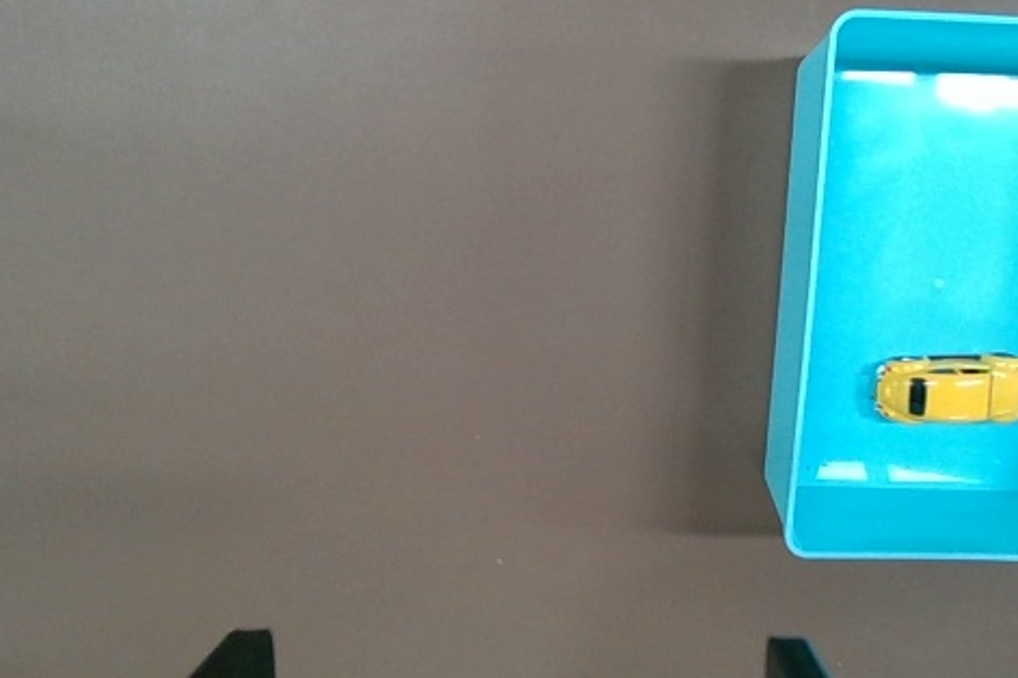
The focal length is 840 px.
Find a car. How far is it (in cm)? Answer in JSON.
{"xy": [952, 389], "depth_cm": 55.9}
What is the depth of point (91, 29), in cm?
54.1
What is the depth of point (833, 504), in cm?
57.3
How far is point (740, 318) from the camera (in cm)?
58.4
